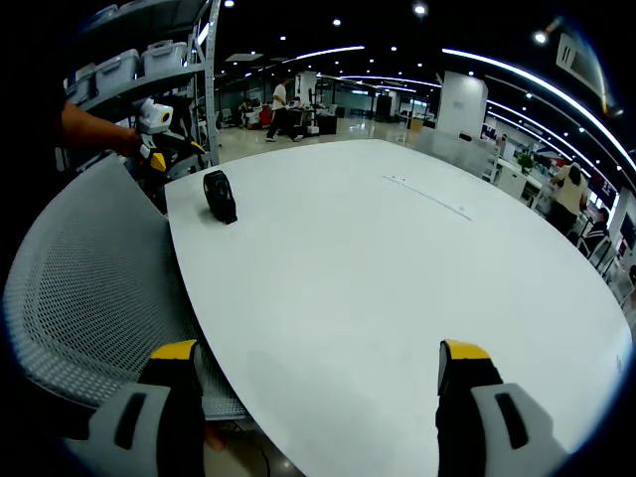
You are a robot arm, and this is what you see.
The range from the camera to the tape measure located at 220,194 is 354 millimetres.
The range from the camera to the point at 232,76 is 4477 millimetres.
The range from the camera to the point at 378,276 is 285 millimetres.
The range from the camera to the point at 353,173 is 601 millimetres.
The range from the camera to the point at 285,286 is 265 millimetres.
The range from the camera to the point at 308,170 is 601 millimetres.
